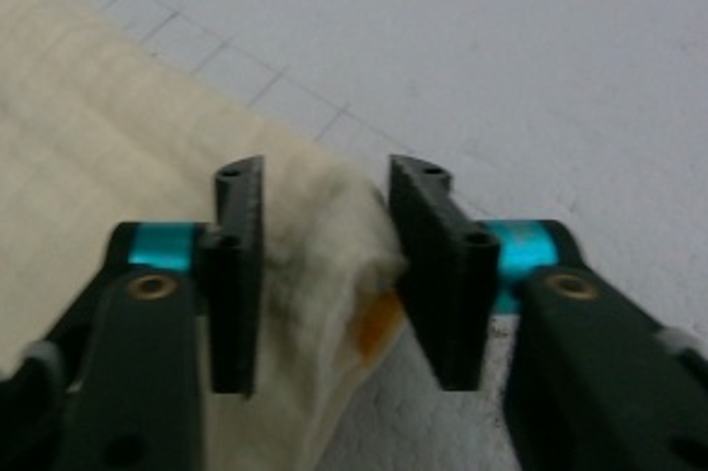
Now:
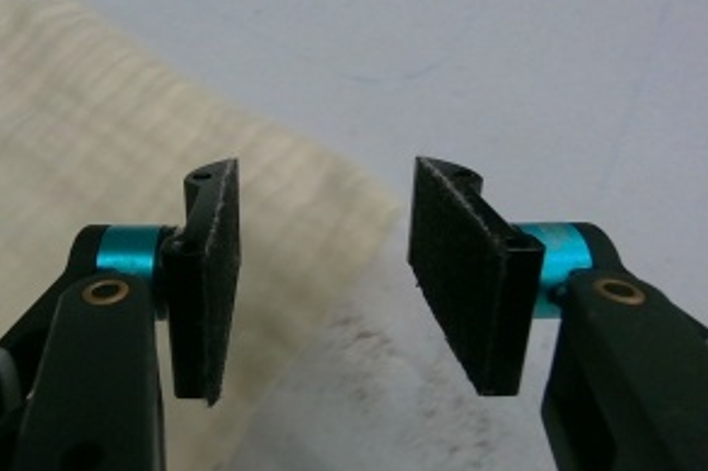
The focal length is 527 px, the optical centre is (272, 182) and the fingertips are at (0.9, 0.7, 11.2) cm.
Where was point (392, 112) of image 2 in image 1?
[528, 15]
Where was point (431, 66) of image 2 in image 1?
out of view
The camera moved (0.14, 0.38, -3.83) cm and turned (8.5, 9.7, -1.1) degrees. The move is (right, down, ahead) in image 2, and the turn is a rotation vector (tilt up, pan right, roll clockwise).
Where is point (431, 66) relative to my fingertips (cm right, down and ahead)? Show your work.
Match in image 1: out of view, so can't triangulate
Depth ≈ 21.1 cm
Right of the camera = (x − centre x) × depth ÷ focal length = (431 − 272) × 21.1 ÷ 527 = 6.4 cm
Down from the camera = (y − centre y) × depth ÷ focal length = (66 − 182) × 21.1 ÷ 527 = -4.6 cm
From the fingertips = (right, down, depth) − fingertips = (6.4, -4.6, 21.1) − (0.9, 0.7, 11.2) = (5.5, -5.3, 9.9) cm
Between the fingers? no
